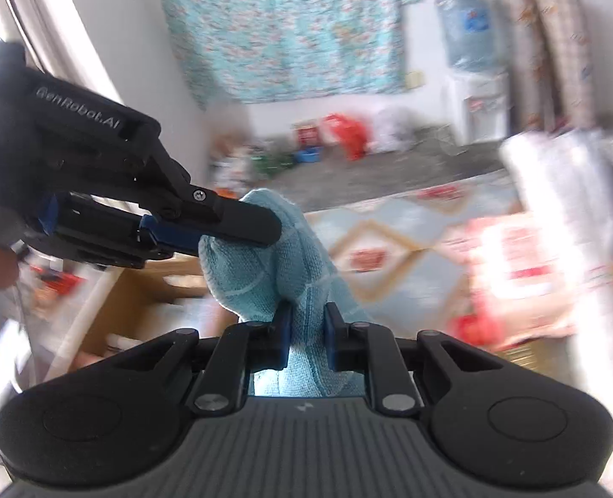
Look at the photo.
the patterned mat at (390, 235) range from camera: 19.4 in
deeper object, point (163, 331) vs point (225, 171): point (225, 171)
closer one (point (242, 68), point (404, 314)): point (404, 314)
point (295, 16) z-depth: 51.4 in
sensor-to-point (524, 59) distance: 39.9 in
